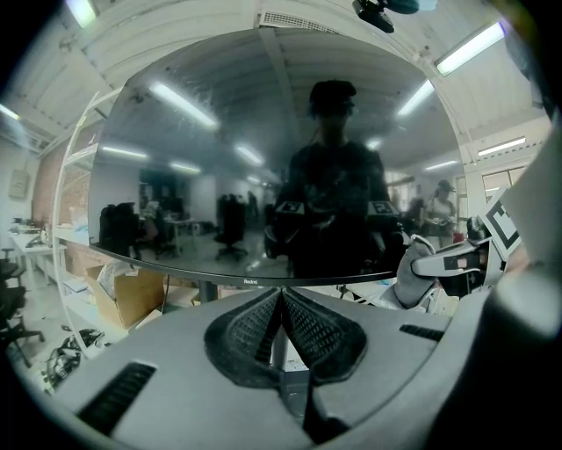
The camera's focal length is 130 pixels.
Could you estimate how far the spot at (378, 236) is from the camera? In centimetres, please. 20.1
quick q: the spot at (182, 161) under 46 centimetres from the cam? Yes.
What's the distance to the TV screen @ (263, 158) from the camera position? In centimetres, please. 21.1
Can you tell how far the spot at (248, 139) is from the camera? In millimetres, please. 210
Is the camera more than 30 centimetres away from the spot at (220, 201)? No.
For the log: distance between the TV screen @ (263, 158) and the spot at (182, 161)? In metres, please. 0.181
